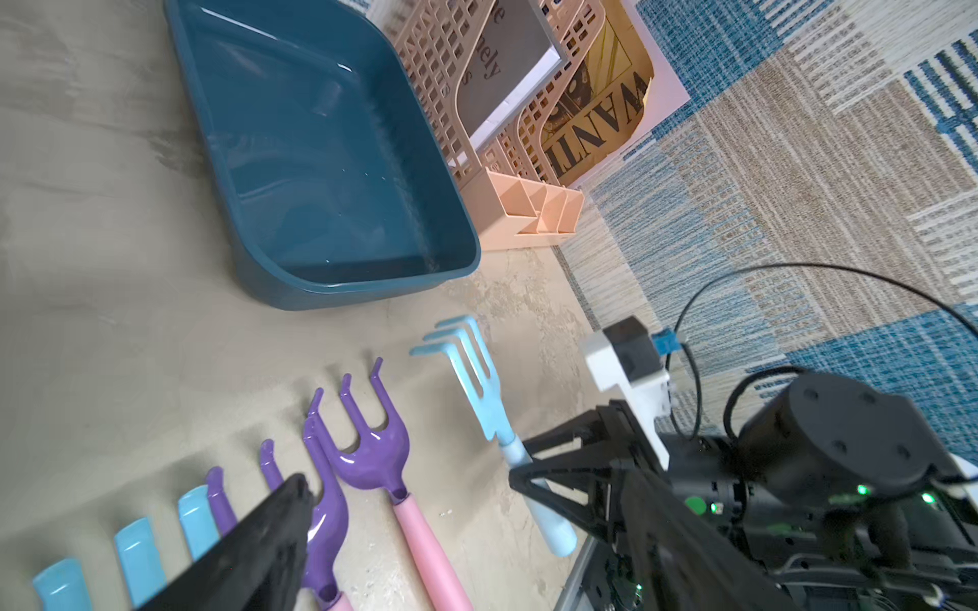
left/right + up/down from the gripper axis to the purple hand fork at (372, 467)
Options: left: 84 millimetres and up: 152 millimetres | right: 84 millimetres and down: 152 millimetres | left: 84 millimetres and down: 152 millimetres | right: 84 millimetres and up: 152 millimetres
left: 84 millimetres and down: 152 millimetres

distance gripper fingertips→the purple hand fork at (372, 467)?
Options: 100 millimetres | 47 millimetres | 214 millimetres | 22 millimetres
214 millimetres

